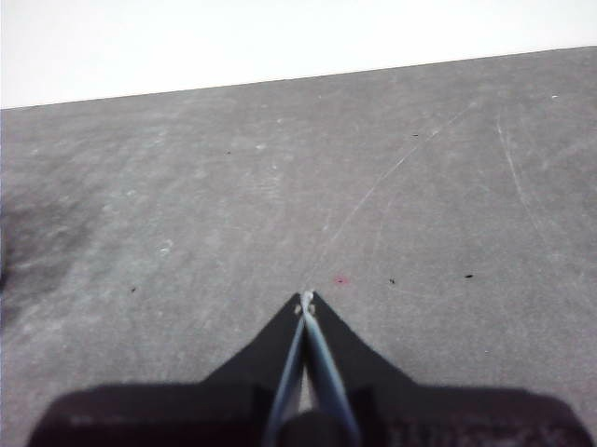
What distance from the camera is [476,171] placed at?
1.342 ft

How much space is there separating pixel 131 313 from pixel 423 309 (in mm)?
205

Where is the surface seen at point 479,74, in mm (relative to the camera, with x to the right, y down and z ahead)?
(265, -225, 644)

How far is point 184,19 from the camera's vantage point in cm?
70.3

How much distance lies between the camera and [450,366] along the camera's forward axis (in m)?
0.24

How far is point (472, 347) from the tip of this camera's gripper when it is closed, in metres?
0.16

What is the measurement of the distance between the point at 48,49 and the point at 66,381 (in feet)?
2.28

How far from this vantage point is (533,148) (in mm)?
433

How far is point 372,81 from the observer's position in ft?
2.22

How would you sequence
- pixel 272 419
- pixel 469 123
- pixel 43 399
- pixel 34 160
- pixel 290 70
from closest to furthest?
pixel 272 419, pixel 43 399, pixel 469 123, pixel 34 160, pixel 290 70

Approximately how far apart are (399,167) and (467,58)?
0.41 meters

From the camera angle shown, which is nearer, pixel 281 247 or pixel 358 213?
pixel 281 247

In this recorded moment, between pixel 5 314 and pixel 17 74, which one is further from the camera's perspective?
pixel 17 74

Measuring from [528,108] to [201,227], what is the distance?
417 mm

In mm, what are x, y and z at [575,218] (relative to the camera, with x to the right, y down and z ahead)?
(212, -3, 334)

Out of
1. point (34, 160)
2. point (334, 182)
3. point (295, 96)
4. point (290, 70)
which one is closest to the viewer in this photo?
point (334, 182)

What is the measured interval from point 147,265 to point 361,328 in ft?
0.61

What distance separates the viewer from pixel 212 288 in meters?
0.32

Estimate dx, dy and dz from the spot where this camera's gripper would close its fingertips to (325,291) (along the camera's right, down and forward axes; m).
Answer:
(0.014, 0.023, 0.166)

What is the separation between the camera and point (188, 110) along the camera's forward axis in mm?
661

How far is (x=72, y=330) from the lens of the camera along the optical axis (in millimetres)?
297

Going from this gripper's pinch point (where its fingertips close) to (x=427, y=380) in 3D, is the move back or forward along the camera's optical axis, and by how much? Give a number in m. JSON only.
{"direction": "forward", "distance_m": 0.100}

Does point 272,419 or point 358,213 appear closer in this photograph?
point 272,419

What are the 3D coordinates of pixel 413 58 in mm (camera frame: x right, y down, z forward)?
(185, -283, 725)

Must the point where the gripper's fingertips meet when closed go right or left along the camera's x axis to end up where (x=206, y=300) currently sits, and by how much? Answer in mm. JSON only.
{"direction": "left", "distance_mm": 72}

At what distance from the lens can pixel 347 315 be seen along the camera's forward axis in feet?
0.92

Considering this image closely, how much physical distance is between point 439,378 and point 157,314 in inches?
7.59
